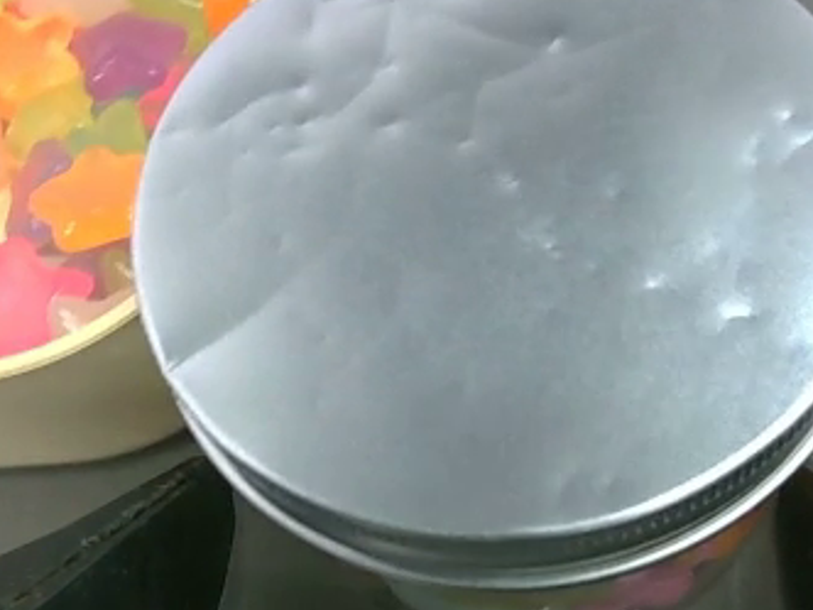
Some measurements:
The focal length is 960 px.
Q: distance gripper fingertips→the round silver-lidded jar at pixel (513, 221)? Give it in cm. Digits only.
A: 6.3
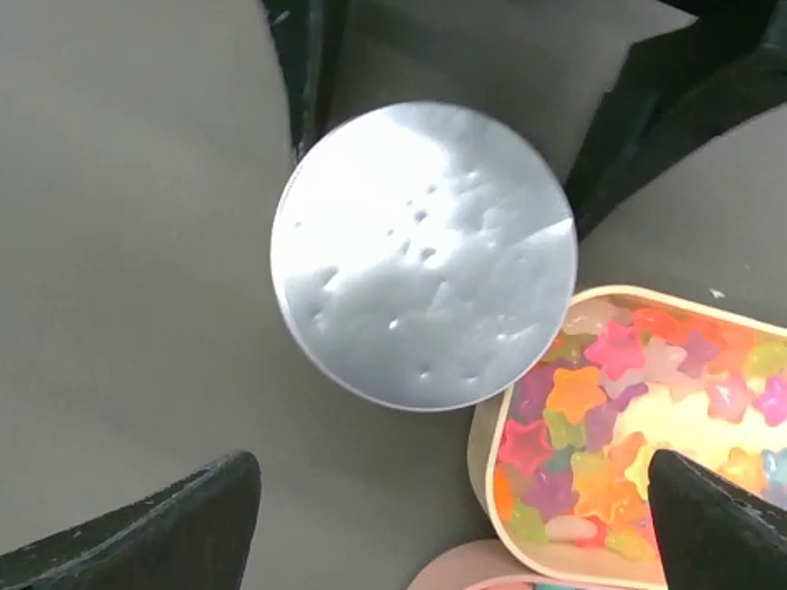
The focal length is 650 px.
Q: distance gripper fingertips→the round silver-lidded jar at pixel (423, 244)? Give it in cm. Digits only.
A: 6.2
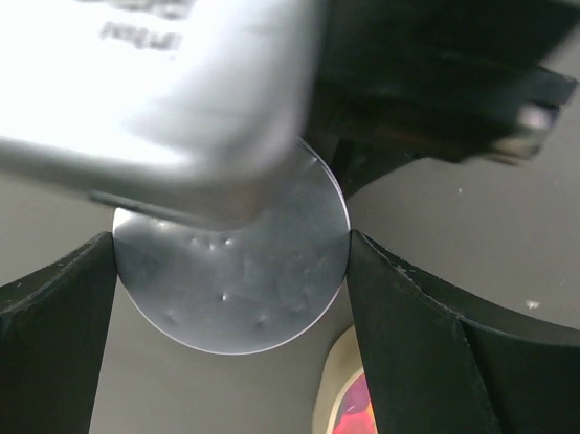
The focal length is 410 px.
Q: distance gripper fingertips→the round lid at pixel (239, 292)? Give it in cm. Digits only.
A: 1.8
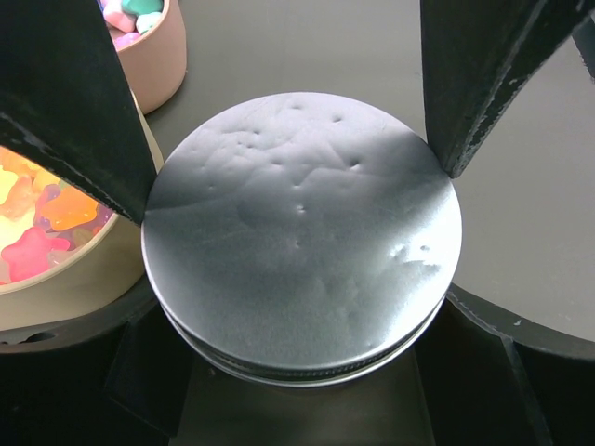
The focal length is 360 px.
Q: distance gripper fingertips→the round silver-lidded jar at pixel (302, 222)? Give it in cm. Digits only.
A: 6.6
